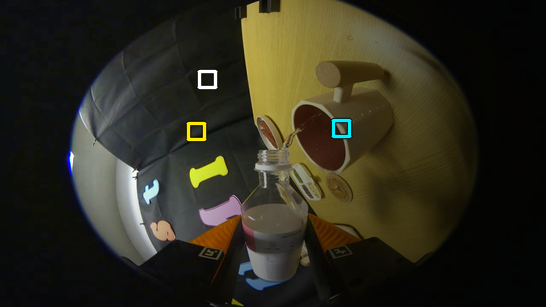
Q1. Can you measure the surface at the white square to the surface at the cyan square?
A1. 38.4 inches

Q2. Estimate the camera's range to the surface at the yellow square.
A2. 38.7 inches

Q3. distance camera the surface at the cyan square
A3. 3.5 inches

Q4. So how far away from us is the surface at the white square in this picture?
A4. 27.3 inches

